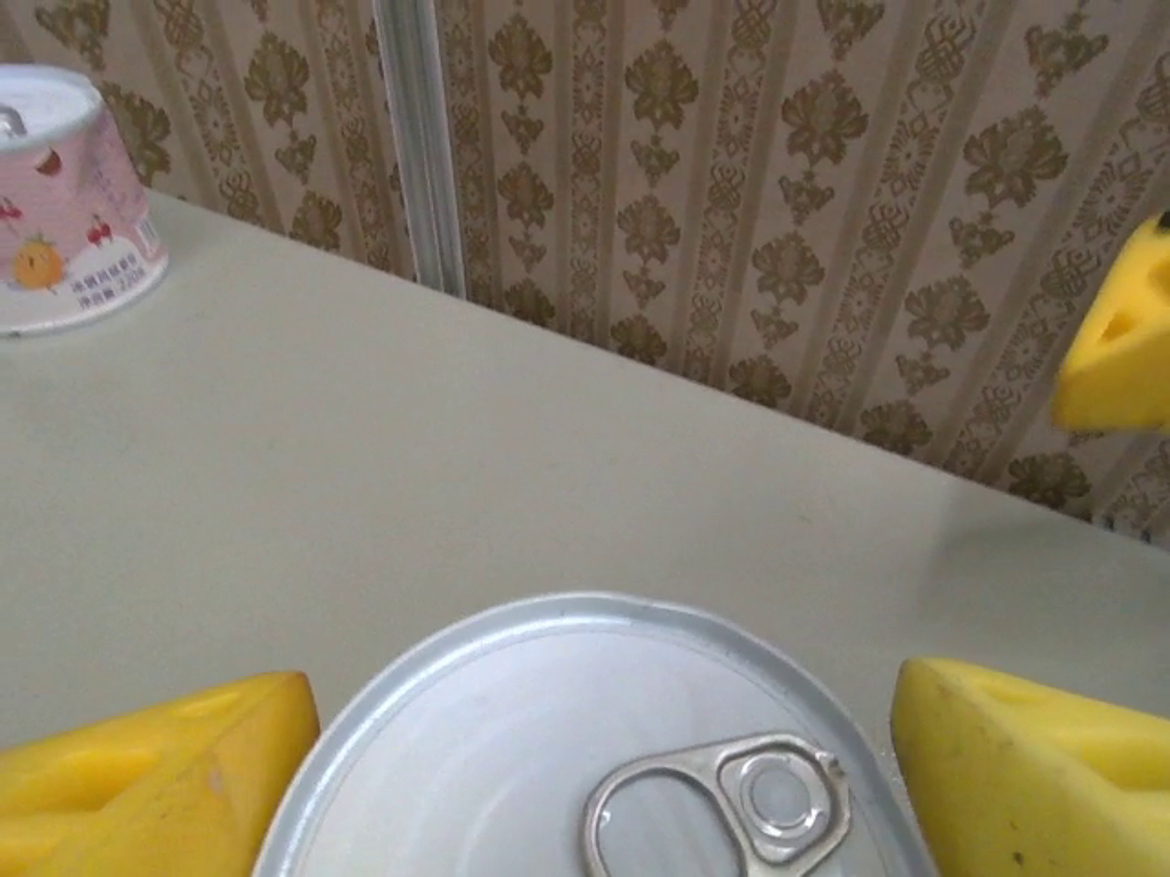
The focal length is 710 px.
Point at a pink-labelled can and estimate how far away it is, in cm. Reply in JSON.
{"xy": [83, 251], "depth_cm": 23.7}
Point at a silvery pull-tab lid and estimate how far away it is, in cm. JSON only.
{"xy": [777, 790], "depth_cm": 8.2}
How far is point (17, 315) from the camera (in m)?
0.24
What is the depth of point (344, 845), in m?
0.08
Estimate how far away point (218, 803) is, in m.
0.07
